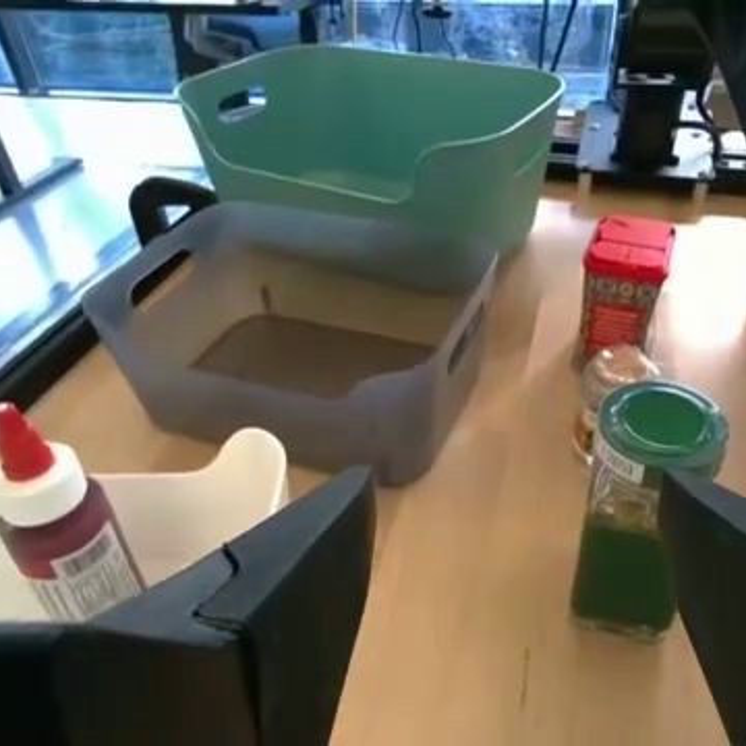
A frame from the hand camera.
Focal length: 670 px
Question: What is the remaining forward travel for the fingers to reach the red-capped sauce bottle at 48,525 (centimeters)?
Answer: About 9.8 centimeters.

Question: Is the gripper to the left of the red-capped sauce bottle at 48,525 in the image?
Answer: Nope.

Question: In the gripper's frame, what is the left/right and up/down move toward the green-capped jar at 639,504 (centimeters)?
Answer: In the tool frame, pointing the fingers straight at the green-capped jar at 639,504 calls for a shift of 5.3 centimeters to the right and 6.3 centimeters down.

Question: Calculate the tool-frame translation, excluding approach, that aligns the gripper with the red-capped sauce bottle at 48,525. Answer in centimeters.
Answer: Move the gripper 14.8 centimeters to the left and 6.8 centimeters down.

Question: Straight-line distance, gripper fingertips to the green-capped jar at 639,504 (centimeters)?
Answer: I estimate 13.3 centimeters.

